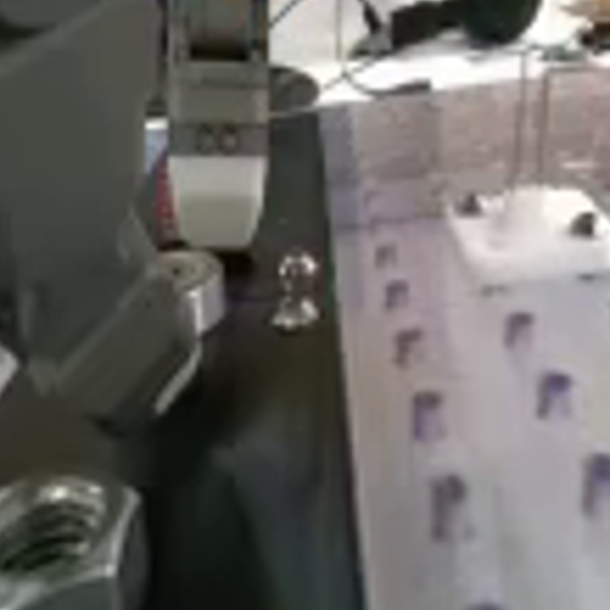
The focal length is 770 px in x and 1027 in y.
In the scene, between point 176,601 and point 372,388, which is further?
point 372,388

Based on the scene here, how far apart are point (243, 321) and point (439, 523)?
0.063 metres

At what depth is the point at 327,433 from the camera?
0.415 feet

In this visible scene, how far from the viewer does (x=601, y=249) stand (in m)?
0.184

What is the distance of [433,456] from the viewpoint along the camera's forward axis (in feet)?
0.437

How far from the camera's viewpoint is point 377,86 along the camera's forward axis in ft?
2.668

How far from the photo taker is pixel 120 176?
0.280ft

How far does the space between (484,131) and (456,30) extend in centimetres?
75.3

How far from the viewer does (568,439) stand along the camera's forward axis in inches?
5.17

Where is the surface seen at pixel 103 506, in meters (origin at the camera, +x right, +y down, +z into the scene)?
(-0.022, 0.016, 0.087)

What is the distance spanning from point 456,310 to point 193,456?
76mm

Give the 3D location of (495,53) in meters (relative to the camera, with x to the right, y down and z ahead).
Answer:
(0.232, -0.231, 0.909)

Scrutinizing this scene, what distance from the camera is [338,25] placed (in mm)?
1135

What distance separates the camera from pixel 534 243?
0.188 metres

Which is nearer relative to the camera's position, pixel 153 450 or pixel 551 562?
pixel 551 562

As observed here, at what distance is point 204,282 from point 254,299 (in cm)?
2.9

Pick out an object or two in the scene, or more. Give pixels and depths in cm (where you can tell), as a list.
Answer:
- metal ring [204,288]
- white block [534,243]: 18.8 cm
- hex nut [41,579]: 7.7 cm

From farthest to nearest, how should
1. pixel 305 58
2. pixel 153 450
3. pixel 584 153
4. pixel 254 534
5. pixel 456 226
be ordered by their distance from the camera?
pixel 305 58 > pixel 584 153 > pixel 456 226 > pixel 153 450 > pixel 254 534
